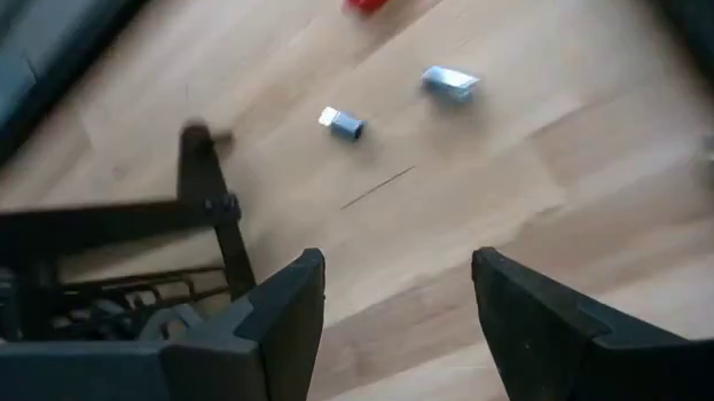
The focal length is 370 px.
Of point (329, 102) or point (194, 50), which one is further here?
point (194, 50)

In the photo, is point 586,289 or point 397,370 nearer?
point 586,289

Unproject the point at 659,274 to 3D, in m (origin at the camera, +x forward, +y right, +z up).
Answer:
(0.169, 0.142, -0.035)

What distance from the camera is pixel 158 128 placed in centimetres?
29.2

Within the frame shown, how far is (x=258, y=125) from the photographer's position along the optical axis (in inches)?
9.98

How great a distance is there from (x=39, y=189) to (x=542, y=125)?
1.446ft

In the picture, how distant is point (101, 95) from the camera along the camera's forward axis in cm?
31.4

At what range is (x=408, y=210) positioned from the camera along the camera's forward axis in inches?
8.51

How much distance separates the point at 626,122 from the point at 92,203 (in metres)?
0.40

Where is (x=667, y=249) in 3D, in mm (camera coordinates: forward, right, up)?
(167, 144, -22)

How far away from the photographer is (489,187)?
7.74 inches

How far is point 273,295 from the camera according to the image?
0.07 metres

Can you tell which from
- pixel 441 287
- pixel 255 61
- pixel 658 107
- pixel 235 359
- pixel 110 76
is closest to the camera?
pixel 235 359

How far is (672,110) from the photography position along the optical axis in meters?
0.16

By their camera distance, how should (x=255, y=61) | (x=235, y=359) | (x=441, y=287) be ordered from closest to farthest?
(x=235, y=359) < (x=441, y=287) < (x=255, y=61)

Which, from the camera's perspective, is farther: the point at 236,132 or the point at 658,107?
the point at 236,132

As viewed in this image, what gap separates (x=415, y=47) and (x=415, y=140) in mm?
51

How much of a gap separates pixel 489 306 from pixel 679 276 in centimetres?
13.7

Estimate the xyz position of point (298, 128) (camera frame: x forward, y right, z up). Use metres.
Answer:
(0.241, -0.038, 0.046)

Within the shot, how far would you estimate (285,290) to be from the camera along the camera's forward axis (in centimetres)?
7.6

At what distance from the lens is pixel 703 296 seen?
0.535 feet

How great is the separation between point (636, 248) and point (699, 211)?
0.03 m

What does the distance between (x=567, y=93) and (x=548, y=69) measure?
0.60 inches
